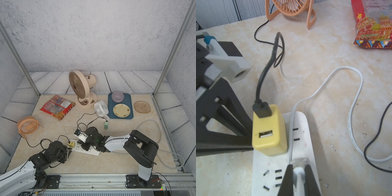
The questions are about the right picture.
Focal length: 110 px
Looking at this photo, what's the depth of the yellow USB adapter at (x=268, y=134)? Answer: Approximately 9.6 cm.
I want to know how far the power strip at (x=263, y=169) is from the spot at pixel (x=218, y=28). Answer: Approximately 40.6 cm.
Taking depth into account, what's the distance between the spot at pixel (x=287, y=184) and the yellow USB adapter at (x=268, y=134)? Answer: Approximately 3.9 cm.
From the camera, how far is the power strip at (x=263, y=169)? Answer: Approximately 12.1 cm.
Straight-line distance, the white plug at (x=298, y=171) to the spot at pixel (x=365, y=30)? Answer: Approximately 27.8 cm.
